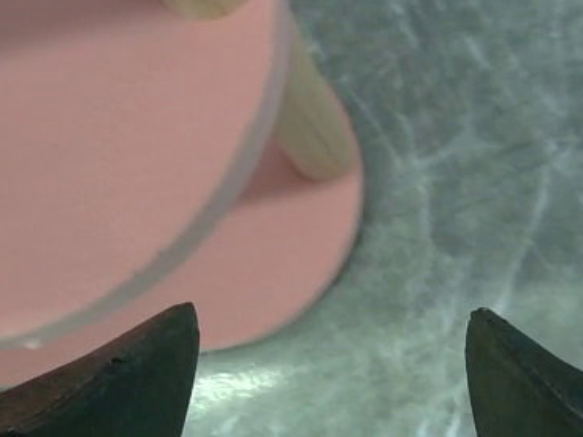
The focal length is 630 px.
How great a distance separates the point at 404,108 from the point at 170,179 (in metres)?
0.226

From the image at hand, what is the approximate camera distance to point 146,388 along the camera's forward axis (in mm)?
114

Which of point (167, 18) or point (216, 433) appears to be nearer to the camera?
point (167, 18)

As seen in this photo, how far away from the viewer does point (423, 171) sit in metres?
0.350

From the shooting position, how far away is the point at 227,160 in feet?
0.535

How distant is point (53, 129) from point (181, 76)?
0.126 ft

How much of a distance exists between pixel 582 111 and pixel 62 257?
0.288 meters

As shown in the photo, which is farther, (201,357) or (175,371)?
(201,357)

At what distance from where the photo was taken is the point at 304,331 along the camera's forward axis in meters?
0.346

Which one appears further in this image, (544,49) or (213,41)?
(544,49)

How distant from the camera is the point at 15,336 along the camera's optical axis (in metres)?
0.167

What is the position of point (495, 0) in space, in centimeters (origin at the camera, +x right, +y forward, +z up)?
(12.1, 36.4, 12.9)

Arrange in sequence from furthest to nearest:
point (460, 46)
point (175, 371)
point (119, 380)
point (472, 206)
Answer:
1. point (460, 46)
2. point (472, 206)
3. point (175, 371)
4. point (119, 380)

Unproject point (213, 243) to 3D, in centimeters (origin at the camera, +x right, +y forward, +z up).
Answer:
(-4.2, 34.1, -1.4)

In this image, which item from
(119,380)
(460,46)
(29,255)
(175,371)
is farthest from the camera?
(460,46)

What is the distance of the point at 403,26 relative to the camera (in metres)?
0.374

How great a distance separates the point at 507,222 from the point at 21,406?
291 millimetres

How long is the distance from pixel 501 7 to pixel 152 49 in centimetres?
25.9

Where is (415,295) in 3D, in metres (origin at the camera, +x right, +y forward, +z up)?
(0.068, 0.336, -0.042)

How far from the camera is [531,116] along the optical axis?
1.125ft

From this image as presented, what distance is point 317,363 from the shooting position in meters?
0.340

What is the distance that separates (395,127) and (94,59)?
0.215 metres

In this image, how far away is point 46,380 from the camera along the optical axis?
10.0 cm
